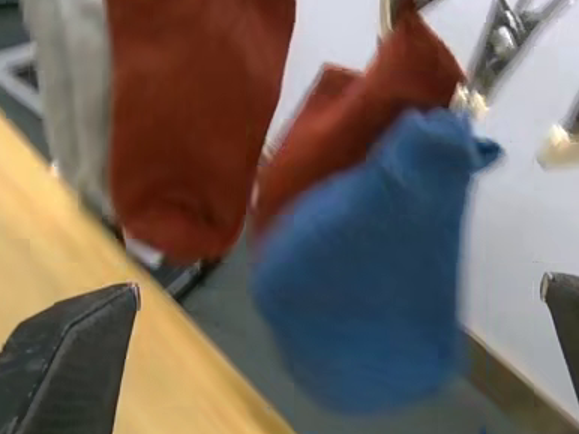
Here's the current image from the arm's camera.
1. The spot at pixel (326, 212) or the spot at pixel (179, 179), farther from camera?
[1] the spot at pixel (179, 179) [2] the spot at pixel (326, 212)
1
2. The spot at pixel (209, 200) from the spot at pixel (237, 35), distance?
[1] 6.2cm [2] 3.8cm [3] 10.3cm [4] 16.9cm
3
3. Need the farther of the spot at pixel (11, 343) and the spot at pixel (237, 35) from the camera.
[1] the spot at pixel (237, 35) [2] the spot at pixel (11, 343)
1
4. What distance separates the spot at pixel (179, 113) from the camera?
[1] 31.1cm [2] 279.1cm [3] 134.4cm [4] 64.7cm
1
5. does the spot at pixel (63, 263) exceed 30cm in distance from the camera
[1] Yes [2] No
1
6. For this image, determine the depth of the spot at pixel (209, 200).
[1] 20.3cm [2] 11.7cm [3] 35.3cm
3
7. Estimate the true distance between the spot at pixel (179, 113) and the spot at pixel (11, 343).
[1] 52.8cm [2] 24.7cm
2
